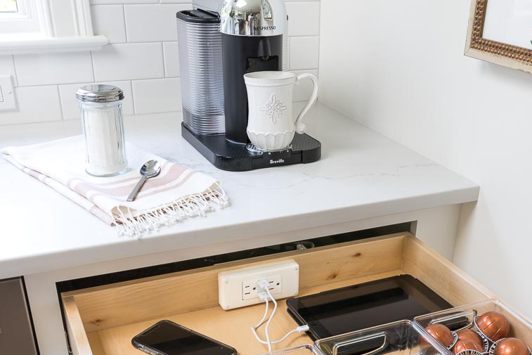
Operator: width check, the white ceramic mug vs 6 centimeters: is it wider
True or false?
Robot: True
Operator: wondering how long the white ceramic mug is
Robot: 12 centimeters
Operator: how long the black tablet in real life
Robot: 22 centimeters
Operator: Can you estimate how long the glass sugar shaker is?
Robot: 13 centimeters
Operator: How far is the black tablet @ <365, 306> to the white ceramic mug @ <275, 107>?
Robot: 33 centimeters
